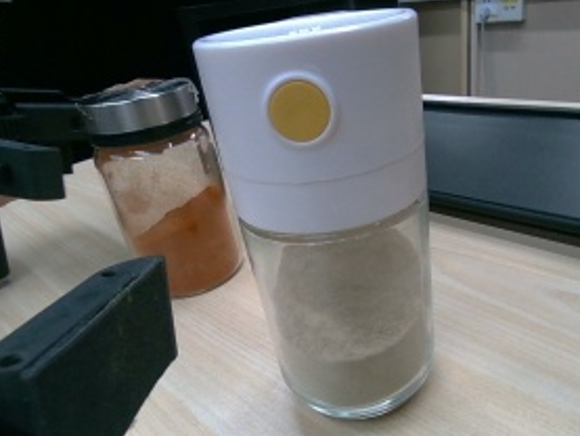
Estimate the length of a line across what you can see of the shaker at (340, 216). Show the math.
True size ≈ 5.8 cm
Endpoints: (242, 232), (426, 203)
Apparent size = √((426 - 242)² + (232 - 203)²) = 186 px
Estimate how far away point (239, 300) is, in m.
0.25
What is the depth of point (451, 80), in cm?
172.9
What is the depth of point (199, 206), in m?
0.25
